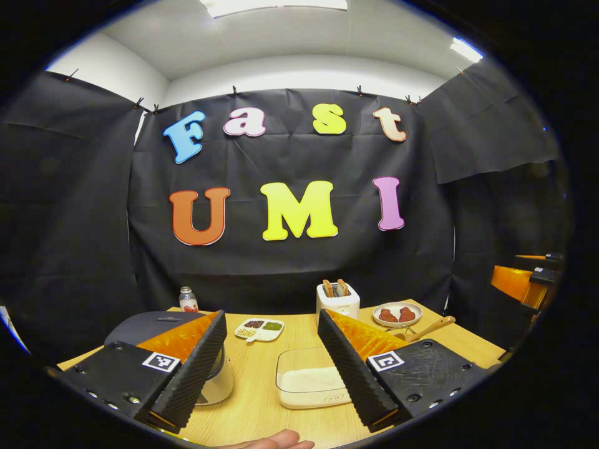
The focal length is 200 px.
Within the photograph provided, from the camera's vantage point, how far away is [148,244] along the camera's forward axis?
2.479 feet

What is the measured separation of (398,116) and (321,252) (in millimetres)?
1008

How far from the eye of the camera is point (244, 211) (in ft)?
2.823

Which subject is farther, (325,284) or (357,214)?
(357,214)

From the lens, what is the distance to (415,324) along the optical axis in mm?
522

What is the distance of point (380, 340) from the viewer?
8.8 centimetres

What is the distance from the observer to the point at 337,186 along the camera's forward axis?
35.94 inches

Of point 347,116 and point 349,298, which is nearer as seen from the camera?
point 349,298

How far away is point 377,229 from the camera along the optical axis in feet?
2.891

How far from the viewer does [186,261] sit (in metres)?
0.795

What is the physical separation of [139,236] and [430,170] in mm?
1578

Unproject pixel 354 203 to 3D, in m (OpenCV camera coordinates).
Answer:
(0.258, -0.110, 0.899)

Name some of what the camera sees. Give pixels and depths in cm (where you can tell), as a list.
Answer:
- rice cooker [155, 327]
- toaster [337, 299]: 54.5 cm
- wooden spoon [430, 328]: 30.4 cm
- plate [395, 314]: 61.6 cm
- desk [254, 405]

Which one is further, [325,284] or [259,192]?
[259,192]

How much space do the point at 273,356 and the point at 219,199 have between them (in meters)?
0.749

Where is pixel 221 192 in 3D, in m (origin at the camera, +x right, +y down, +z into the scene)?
(-0.356, -0.169, 0.850)

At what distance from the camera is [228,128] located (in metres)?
0.865

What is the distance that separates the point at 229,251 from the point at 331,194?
55.2 centimetres
